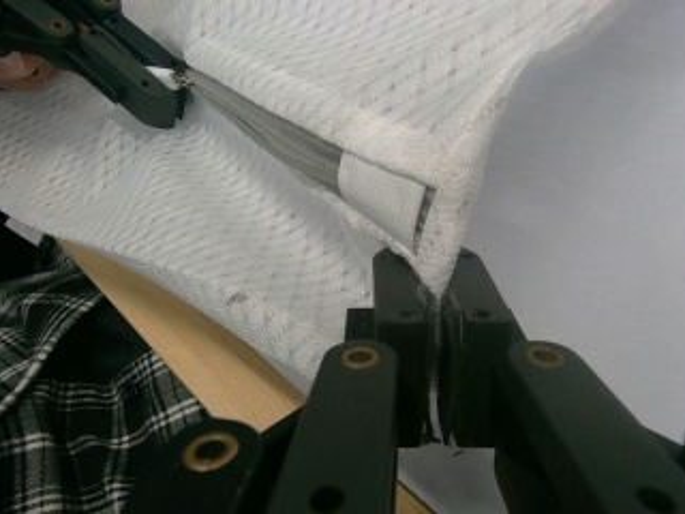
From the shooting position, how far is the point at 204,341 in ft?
0.647

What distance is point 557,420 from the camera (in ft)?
0.177

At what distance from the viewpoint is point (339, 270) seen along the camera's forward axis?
15.1 centimetres

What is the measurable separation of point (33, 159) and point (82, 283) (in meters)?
0.087

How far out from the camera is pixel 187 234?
0.191 meters

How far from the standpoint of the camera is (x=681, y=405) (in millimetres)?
112

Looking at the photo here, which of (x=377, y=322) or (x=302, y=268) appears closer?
(x=377, y=322)

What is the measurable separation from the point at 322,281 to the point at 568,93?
0.105 metres

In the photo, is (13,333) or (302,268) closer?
(302,268)

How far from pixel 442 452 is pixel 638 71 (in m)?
0.137

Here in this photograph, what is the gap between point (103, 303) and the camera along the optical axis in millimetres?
288

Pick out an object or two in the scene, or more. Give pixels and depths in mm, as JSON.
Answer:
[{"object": "plaid sleeve", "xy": [46, 375], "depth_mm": 272}]

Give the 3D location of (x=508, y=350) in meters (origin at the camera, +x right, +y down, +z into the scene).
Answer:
(0.026, 0.014, 0.070)

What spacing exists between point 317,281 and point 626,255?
0.095m

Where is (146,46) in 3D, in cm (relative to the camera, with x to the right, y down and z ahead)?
(-8.2, -8.9, 20.3)

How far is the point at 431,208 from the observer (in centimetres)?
9.9

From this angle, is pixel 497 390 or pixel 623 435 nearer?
pixel 623 435

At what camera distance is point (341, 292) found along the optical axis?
5.76 inches
